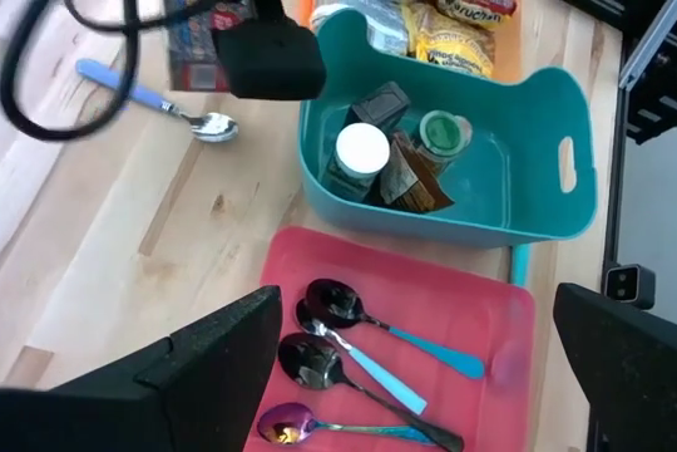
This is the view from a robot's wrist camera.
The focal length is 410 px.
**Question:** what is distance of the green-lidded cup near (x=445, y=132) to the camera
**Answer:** About 35.8 centimetres

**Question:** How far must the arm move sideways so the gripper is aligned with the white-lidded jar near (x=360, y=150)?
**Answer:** Left: 3.0 centimetres

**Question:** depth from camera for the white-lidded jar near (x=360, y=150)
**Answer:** About 32.9 centimetres

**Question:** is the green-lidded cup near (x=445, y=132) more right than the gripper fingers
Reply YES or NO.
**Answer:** YES

